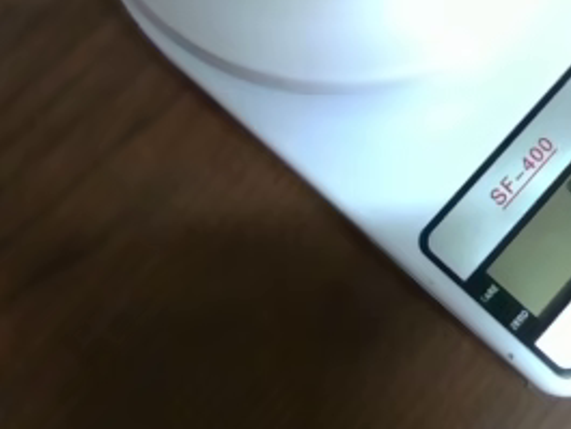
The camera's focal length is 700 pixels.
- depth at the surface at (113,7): 24.0 centimetres
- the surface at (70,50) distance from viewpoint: 23.9 centimetres
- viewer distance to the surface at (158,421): 20.7 centimetres
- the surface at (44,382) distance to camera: 21.8 centimetres
